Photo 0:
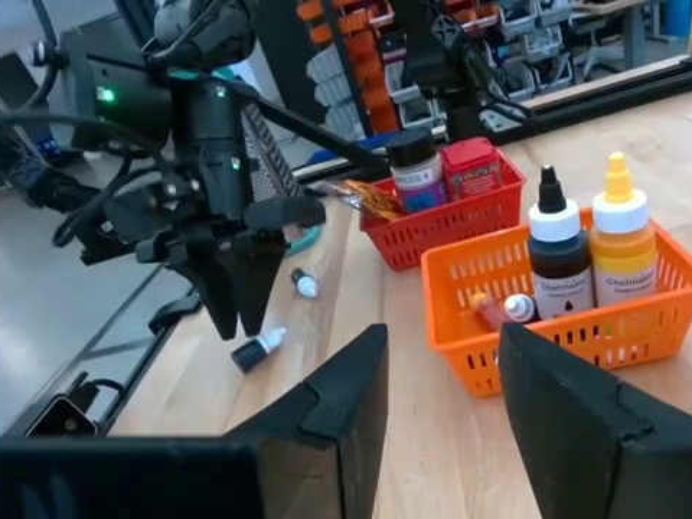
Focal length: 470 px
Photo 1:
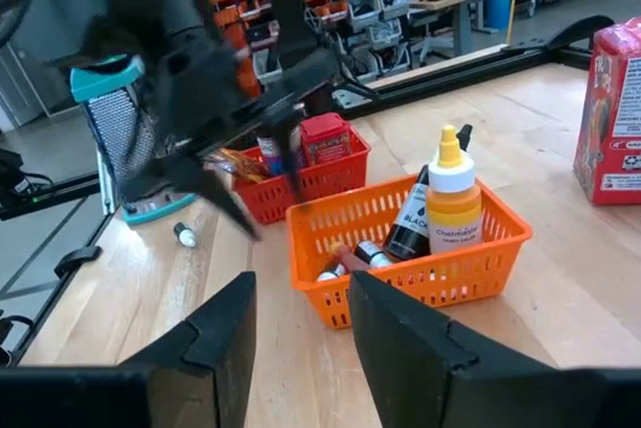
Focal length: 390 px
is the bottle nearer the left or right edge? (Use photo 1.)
Right.
